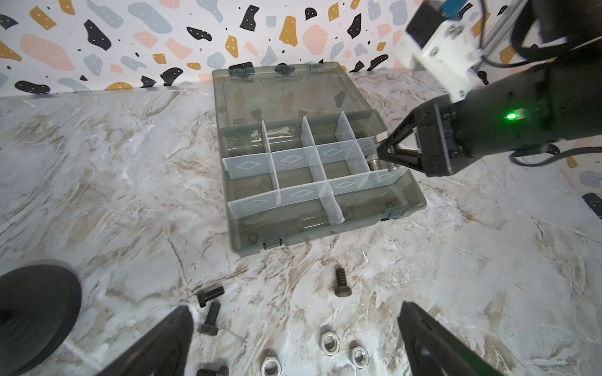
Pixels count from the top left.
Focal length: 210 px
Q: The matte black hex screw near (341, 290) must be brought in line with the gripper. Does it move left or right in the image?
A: Left
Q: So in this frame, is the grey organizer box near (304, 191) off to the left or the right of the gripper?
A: Right
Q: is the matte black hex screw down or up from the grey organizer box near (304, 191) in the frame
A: Down
